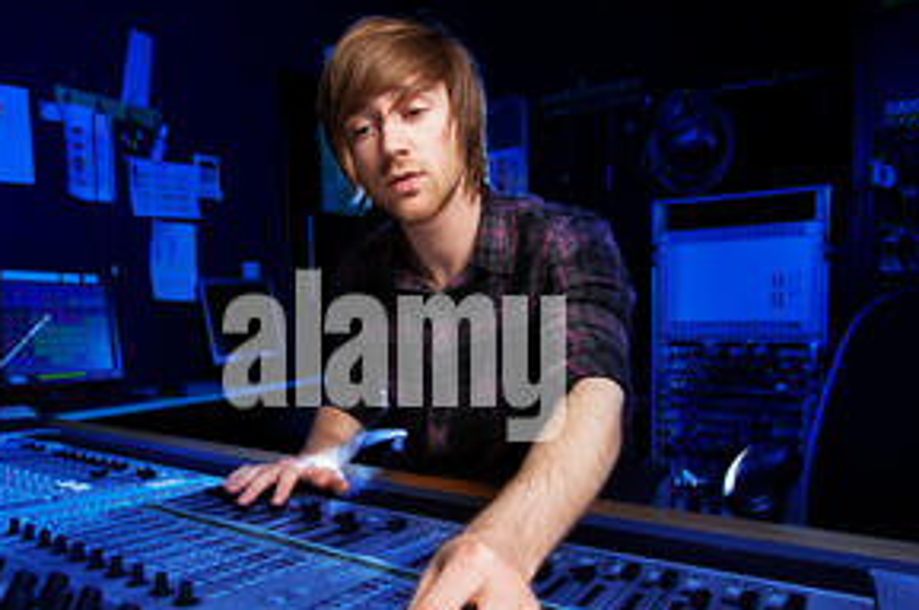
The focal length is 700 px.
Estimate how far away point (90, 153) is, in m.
2.426
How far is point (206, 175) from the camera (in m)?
2.865
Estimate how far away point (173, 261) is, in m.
2.759
